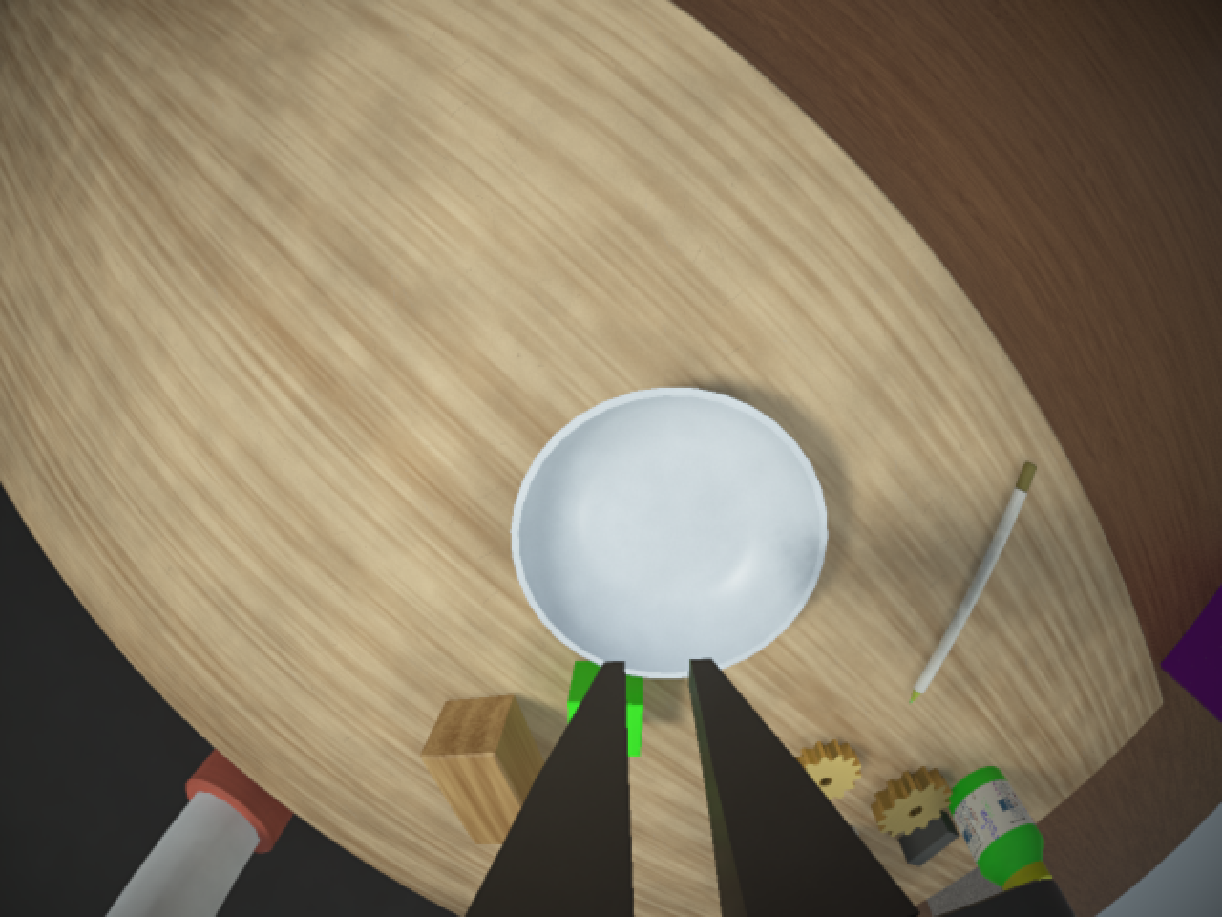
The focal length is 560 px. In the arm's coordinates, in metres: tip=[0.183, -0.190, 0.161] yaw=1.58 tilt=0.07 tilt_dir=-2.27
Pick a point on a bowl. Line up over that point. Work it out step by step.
Bowl: pixel (669, 532)
Where the gripper would land: (651, 513)
Gap right in the picture ≈ 0.008 m
Gap up in the picture ≈ -0.009 m
Picture right, in the arm's axes = (cos(yaw), sin(yaw)) = (cos(1.58), sin(1.58)) = (-0.009, 1.000)
Picture up, in the arm's axes = (-sin(yaw), cos(yaw)) = (-1.000, -0.009)
Move = gap right * picture right + gap up * picture up = 0.008 * (-0.009, 1.000) + (-0.009) * (-1.000, -0.009) = (0.009, 0.008) m
New position = tip + move = (0.183, -0.190) + (0.009, 0.008) = (0.192, -0.182) m
Distance to move = sqrt(0.009^2 + 0.008^2) = 0.012 m
Lined up to begin with (within 0.02 m)? 0.012 < 0.02, so yes
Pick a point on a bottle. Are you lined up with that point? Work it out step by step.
Bottle: pixel (997, 828)
Where the gripper would land: (651, 513)
Gap right in the picture ≈ 0.221 m
Gap up in the picture ≈ -0.200 m
Picture right, in the arm's axes = (cos(yaw), sin(yaw)) = (cos(1.58), sin(1.58)) = (-0.009, 1.000)
Picture up, in the arm's axes = (-sin(yaw), cos(yaw)) = (-1.000, -0.009)
Move = gap right * picture right + gap up * picture up = 0.221 * (-0.009, 1.000) + (-0.200) * (-1.000, -0.009) = (0.198, 0.223) m
New position = tip + move = (0.183, -0.190) + (0.198, 0.223) = (0.381, 0.033) m
Distance to move = sqrt(0.198^2 + 0.223^2) = 0.298 m
Lined up (within 0.02 m)? 0.298 >= 0.02, so no
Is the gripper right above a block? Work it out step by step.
Block: pixel (484, 763)
Where the gripper would land: (651, 513)
Gap right in the picture ≈ -0.076 m
Gap up in the picture ≈ -0.110 m
Picture right, in the arm's axes = (cos(yaw), sin(yaw)) = (cos(1.58), sin(1.58)) = (-0.009, 1.000)
Picture up, in the arm's axes = (-sin(yaw), cos(yaw)) = (-1.000, -0.009)
Move = gap right * picture right + gap up * picture up = -0.076 * (-0.009, 1.000) + (-0.110) * (-1.000, -0.009) = (0.111, -0.075) m
New position = tip + move = (0.183, -0.190) + (0.111, -0.075) = (0.294, -0.265) m
Distance to move = sqrt(0.111^2 + (-0.075)^2) = 0.134 m
Lined up (within 0.02 m)? 0.134 >= 0.02, so no
